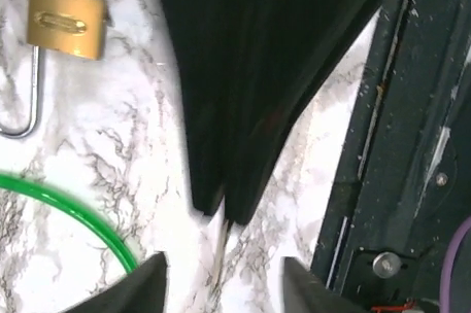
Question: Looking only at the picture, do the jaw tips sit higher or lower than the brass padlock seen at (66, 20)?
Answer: Lower.

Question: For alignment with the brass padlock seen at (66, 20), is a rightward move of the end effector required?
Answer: Nope.

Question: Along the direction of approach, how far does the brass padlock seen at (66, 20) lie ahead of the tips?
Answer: 0.233 metres.

